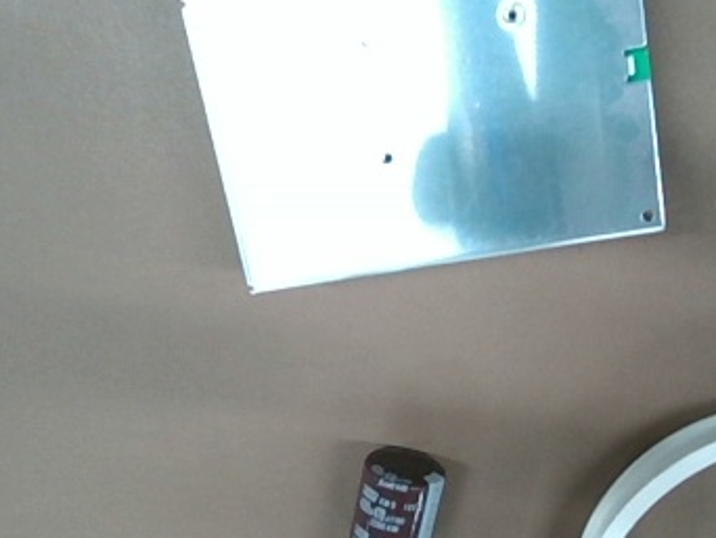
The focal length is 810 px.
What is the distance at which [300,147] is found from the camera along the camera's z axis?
0.822ft

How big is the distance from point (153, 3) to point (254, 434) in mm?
155

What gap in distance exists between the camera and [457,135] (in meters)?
0.241

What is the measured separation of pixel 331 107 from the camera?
247 millimetres

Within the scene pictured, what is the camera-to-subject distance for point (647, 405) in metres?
0.284

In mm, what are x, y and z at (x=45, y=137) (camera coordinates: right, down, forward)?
(-107, -45, 306)

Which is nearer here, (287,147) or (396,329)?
(287,147)

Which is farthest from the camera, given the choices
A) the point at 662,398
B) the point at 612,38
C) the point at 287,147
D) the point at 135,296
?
the point at 135,296

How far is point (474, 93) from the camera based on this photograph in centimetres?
23.8

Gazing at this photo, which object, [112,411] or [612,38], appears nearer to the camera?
[612,38]

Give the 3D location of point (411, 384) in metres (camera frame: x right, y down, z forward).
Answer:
(0.020, 0.043, 0.299)

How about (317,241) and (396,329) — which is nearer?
(317,241)

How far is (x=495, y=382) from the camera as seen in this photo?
0.293m

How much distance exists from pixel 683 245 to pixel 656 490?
0.086 metres

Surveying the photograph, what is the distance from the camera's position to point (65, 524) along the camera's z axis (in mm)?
336

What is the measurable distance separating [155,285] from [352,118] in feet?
0.355

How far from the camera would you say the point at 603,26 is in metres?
0.228

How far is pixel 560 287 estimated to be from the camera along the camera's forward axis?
0.926 feet

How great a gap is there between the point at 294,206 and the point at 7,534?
0.197m

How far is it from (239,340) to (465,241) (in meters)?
0.104

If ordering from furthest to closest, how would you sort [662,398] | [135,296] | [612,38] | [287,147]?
1. [135,296]
2. [662,398]
3. [287,147]
4. [612,38]

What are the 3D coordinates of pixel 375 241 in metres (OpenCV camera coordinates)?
(0.006, -0.008, 0.252)

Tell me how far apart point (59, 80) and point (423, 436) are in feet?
0.583
